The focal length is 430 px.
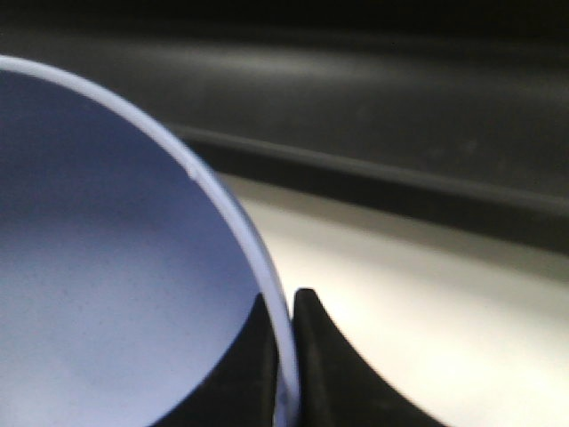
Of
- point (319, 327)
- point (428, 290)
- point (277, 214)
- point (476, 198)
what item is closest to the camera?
point (319, 327)

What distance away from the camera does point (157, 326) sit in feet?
0.47

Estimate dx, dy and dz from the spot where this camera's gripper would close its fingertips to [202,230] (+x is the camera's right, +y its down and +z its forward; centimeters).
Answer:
(-2.7, -2.4, 1.5)

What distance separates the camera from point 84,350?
5.80 inches

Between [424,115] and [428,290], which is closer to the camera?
[424,115]

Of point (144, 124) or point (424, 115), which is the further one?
point (424, 115)

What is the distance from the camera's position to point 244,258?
0.425ft

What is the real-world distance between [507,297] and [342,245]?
0.383 feet

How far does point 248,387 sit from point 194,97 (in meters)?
0.31

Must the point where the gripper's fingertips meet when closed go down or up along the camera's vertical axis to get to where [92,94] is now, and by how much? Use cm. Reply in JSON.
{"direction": "up", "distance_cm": 5.7}

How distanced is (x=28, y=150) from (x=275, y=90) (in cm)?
22.0

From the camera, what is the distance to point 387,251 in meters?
0.32

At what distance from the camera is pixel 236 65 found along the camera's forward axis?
35.2 centimetres

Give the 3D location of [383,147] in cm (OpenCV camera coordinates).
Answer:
(6.0, -3.6, 27.2)

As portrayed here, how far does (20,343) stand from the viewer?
147 millimetres

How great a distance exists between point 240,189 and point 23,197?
23.7 centimetres

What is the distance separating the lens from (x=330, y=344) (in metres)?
0.09

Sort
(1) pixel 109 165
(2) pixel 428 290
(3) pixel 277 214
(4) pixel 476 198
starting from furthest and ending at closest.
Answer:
(3) pixel 277 214 → (2) pixel 428 290 → (4) pixel 476 198 → (1) pixel 109 165

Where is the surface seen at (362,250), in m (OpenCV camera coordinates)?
(0.056, 0.035, 0.331)

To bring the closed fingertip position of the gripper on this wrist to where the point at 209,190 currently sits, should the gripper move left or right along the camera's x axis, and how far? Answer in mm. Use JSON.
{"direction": "left", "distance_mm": 19}

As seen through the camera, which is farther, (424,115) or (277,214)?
(277,214)

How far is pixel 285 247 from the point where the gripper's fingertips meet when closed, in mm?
240

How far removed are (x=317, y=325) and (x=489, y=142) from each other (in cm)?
20.9

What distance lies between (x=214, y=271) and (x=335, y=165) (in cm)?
14.8

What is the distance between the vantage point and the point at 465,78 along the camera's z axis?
0.29 metres

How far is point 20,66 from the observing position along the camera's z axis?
10.2 centimetres

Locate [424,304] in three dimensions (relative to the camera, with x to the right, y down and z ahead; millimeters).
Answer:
(98, 72, 314)
